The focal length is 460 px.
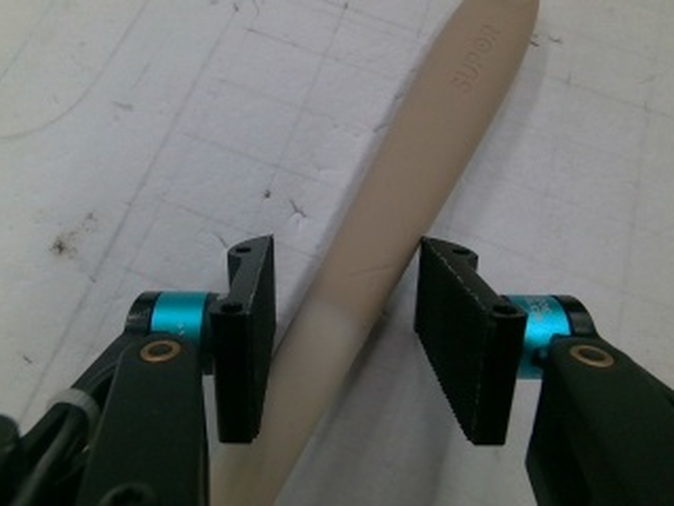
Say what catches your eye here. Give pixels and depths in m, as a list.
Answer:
- handle (405, 180): 0.099 m

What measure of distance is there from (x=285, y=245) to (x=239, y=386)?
5.1cm

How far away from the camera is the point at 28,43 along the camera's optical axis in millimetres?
123

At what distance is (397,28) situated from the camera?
140 mm

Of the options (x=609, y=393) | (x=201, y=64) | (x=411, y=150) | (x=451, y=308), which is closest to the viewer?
(x=609, y=393)

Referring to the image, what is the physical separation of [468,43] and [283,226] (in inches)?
2.76

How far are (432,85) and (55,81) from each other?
0.103 m

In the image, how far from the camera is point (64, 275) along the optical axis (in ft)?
0.346

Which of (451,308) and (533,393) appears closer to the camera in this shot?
(451,308)

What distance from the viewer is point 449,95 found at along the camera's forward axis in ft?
0.390

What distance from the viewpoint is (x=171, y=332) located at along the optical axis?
72 millimetres

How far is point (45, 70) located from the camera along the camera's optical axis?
12.1cm

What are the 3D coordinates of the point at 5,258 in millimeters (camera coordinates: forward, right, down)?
(105, -81, 1)

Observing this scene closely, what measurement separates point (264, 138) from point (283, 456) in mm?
80

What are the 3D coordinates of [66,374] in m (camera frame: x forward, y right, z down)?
(0.099, -0.061, 0.028)

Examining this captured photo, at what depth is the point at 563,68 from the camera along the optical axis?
0.470 ft

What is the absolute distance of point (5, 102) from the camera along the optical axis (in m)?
0.117

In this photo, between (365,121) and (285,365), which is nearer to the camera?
(285,365)
